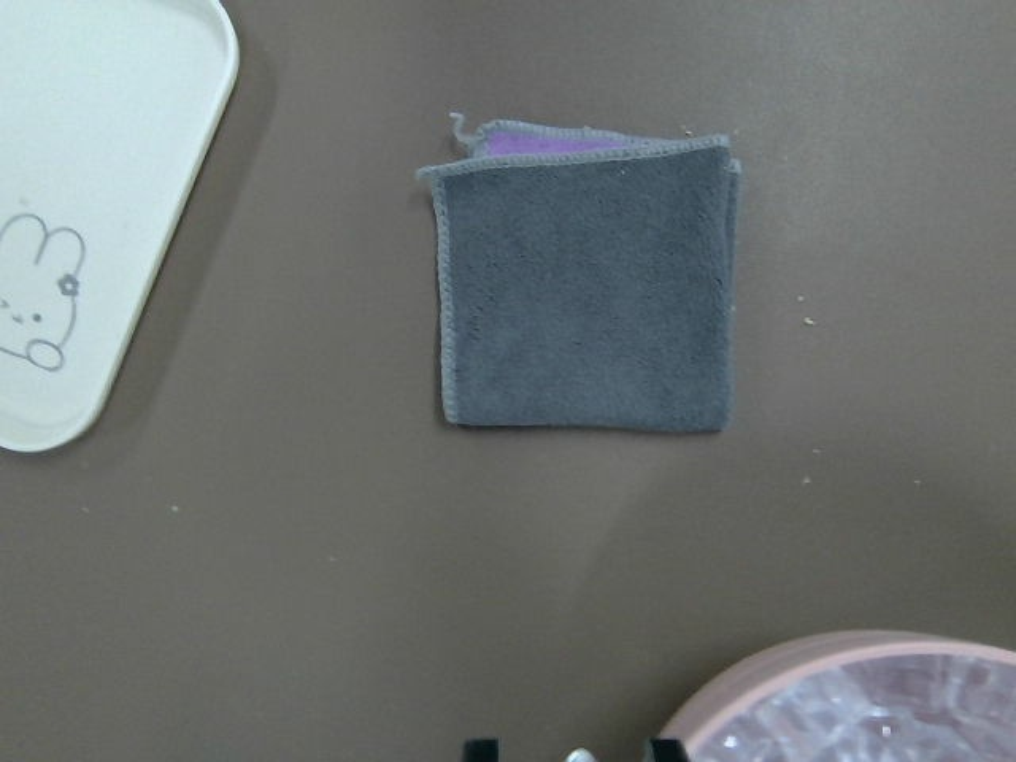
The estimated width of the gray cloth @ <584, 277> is 12.4 cm.
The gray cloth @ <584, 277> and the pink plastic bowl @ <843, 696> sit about 18.4 cm from each other.
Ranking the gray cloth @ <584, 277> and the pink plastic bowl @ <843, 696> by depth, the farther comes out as the gray cloth.
